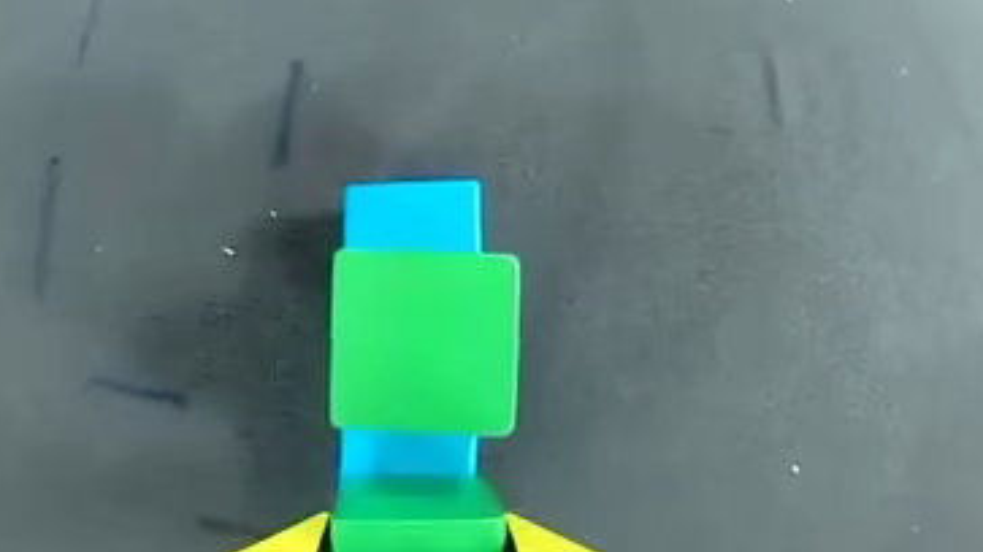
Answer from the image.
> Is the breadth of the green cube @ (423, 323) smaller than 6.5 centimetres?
yes
